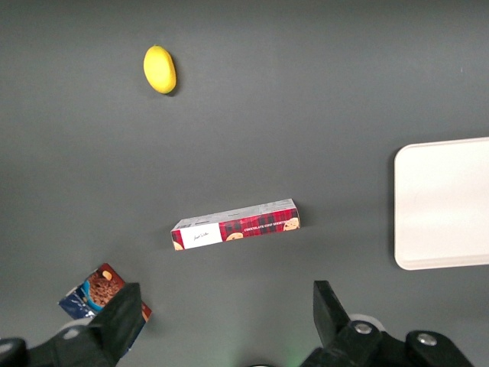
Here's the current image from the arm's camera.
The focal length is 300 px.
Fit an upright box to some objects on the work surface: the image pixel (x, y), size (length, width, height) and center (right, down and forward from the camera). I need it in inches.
red cookie box: [278, 216]; [9.2, 1.8, 3.4]; [-0.6, 2.9, 22.9] in

